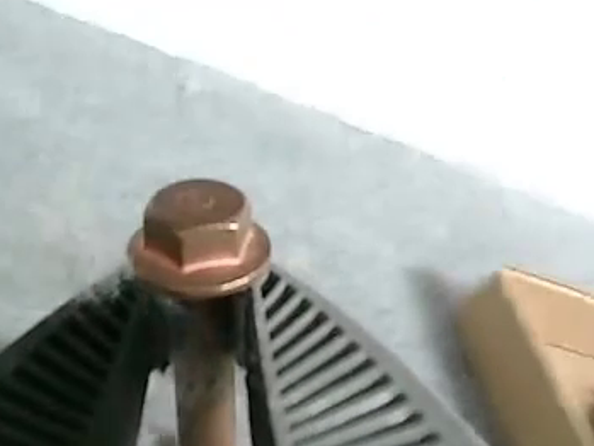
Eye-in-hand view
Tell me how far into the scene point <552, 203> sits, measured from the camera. Approx. 0.624 meters
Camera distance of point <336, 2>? Approx. 0.474 meters
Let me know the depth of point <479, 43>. Approx. 0.516 meters
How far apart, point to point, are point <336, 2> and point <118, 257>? Approx. 0.234 meters
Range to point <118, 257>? Approx. 0.328 meters
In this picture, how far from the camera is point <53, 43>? Approx. 0.419 meters
